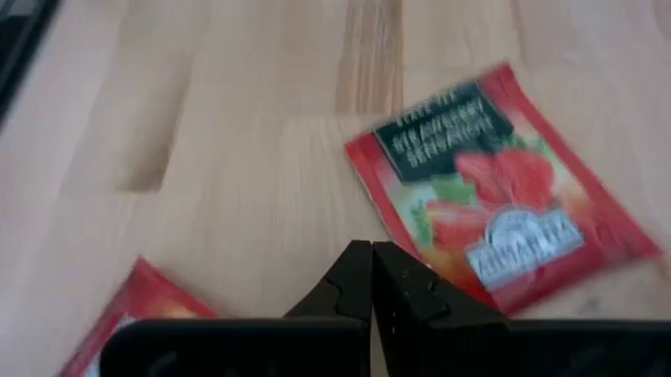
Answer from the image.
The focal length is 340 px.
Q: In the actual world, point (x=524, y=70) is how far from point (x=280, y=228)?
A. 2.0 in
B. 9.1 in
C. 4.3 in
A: C. 4.3 in
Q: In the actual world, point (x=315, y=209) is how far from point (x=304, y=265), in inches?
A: 0.8 in.
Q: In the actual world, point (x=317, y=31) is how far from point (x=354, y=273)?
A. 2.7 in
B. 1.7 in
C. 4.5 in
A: C. 4.5 in
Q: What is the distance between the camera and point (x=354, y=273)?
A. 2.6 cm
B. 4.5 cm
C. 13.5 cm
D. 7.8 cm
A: D. 7.8 cm
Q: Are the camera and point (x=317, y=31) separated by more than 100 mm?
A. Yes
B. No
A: A. Yes
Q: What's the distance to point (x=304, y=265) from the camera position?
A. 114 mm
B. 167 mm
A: A. 114 mm
